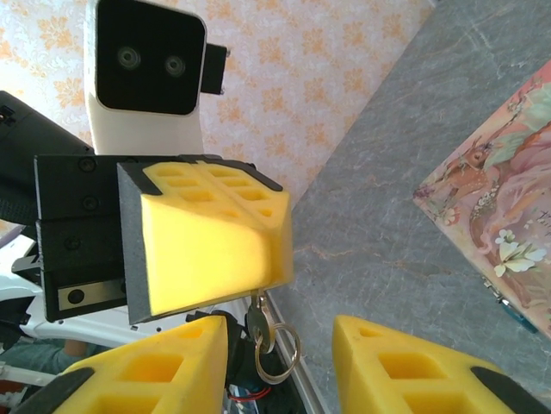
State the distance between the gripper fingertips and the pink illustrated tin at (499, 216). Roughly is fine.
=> About 24 centimeters.
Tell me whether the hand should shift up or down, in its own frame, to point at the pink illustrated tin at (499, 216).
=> Down.
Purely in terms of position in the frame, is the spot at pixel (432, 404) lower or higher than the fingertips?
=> Lower.
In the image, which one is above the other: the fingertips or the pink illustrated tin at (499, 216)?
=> The pink illustrated tin at (499, 216).
